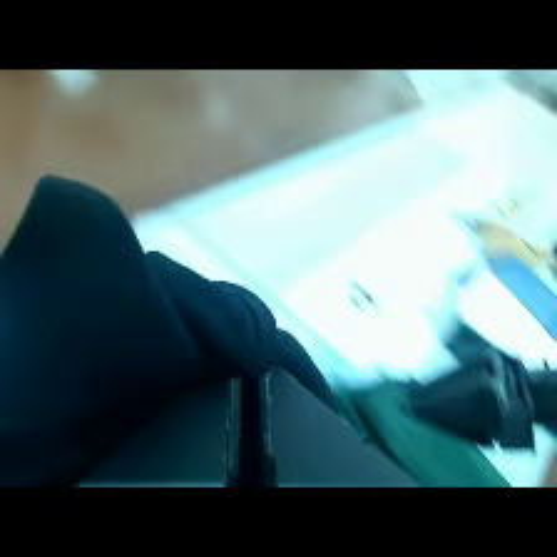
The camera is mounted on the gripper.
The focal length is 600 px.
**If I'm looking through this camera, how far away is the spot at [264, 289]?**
39.8 inches.

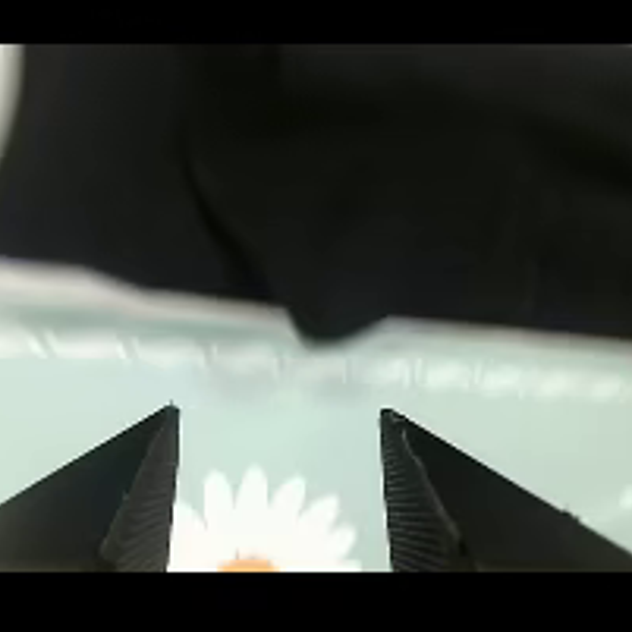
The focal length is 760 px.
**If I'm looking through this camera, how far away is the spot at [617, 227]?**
16.1 inches.

